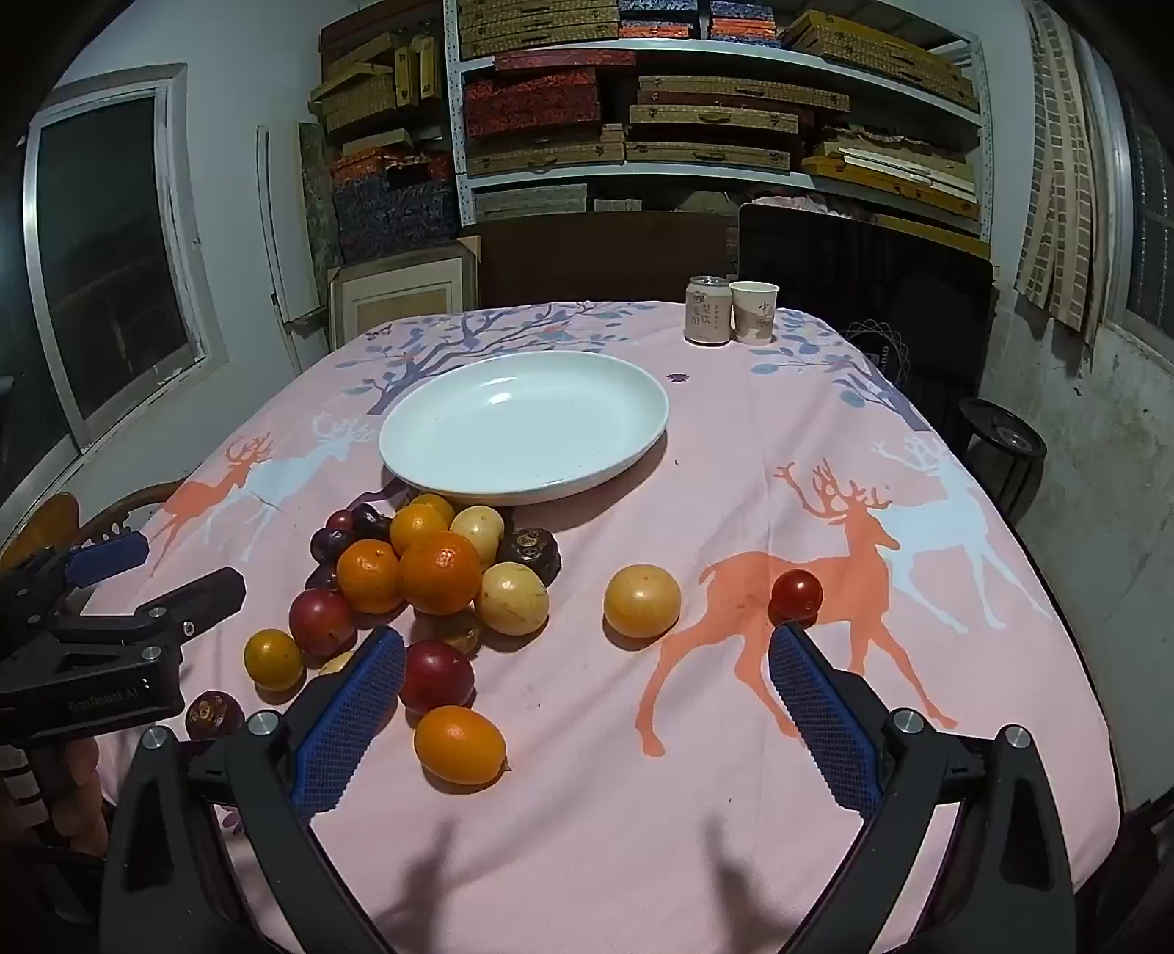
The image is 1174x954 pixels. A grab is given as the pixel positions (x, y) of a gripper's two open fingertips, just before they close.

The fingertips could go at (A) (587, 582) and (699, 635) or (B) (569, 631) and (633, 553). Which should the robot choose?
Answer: A

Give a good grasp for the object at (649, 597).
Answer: [[585, 604], [701, 610]]

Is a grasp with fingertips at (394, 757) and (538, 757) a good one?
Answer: Yes

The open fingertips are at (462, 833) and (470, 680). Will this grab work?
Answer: Yes

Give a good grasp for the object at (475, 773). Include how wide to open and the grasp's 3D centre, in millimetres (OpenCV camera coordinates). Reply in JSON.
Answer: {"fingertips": [[456, 805], [470, 702]], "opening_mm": 54, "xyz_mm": [-58, 115, 178]}

